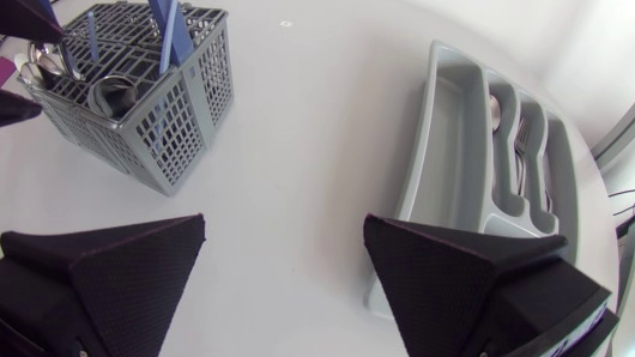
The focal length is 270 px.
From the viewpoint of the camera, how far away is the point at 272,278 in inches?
8.75

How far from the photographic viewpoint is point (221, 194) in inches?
9.83

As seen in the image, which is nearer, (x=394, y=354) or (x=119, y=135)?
(x=119, y=135)

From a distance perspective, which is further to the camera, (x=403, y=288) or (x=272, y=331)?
(x=272, y=331)

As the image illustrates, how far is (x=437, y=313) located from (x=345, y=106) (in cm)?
29.1

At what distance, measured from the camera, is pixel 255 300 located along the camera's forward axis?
0.693 ft

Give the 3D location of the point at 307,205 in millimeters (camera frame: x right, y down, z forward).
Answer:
(-9, 26, 258)

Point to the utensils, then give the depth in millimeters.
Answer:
(113,94), 144 millimeters

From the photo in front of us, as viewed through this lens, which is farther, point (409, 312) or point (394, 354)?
point (394, 354)

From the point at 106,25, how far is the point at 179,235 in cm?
26.3

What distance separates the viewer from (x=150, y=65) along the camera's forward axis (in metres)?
0.158

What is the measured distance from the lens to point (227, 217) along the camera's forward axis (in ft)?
0.791

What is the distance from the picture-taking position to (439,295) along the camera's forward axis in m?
0.061

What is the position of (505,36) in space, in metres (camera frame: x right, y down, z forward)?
(0.485, -0.332, 0.494)

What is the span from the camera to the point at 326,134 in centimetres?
30.0

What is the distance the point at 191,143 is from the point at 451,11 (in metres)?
0.639

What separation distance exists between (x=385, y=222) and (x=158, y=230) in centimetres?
7.2

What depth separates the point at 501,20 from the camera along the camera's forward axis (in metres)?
0.466
